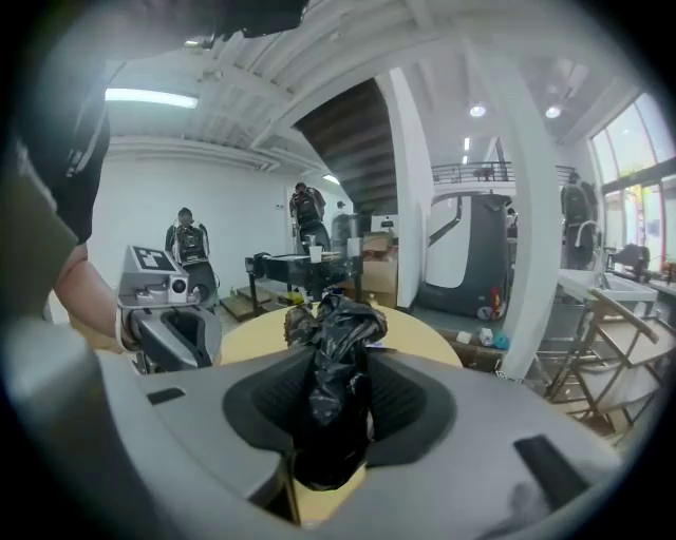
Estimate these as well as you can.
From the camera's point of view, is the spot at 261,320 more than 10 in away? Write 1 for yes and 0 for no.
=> 1
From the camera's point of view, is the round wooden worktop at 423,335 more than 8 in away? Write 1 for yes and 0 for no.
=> 1
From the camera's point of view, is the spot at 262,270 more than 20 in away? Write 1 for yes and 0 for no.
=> 1
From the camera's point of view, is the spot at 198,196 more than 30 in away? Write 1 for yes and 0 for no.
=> 1
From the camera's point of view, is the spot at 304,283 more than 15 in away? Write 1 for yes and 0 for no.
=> 1
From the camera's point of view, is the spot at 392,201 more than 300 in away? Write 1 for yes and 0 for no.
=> 0
